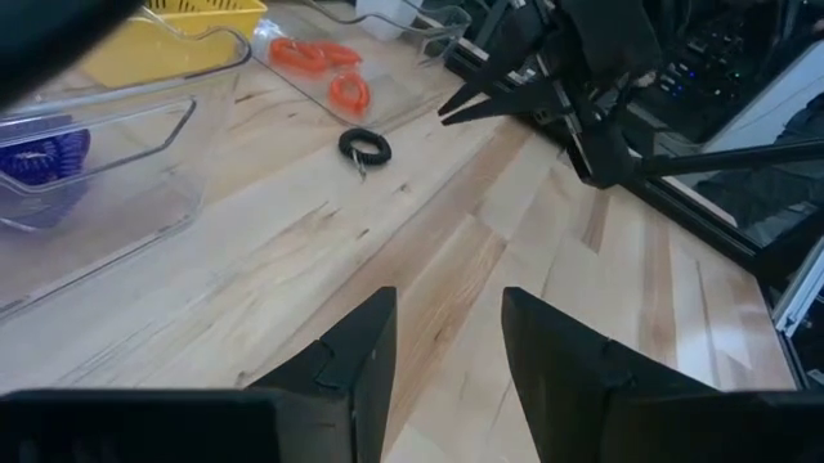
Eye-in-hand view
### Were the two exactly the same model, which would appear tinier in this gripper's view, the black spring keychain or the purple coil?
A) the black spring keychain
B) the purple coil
A

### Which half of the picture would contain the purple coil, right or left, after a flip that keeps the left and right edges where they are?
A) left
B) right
A

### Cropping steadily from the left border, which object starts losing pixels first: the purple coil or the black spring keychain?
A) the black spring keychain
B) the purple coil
B

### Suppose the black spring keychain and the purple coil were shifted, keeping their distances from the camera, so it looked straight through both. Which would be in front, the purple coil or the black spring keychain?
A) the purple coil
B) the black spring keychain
A

